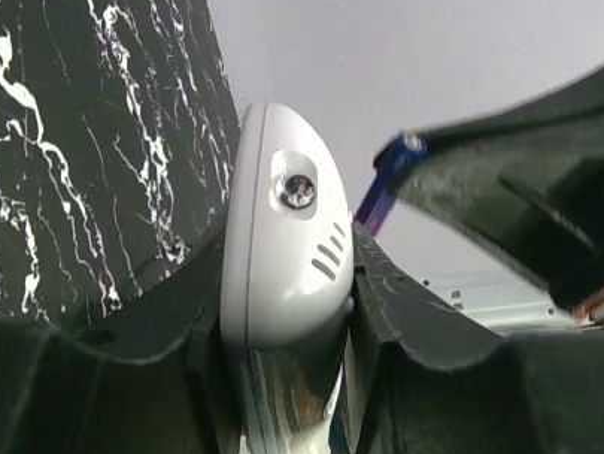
Is the purple-and-blue battery at a distance of less than 0.03 m from the tips of the gripper fingers?
nope
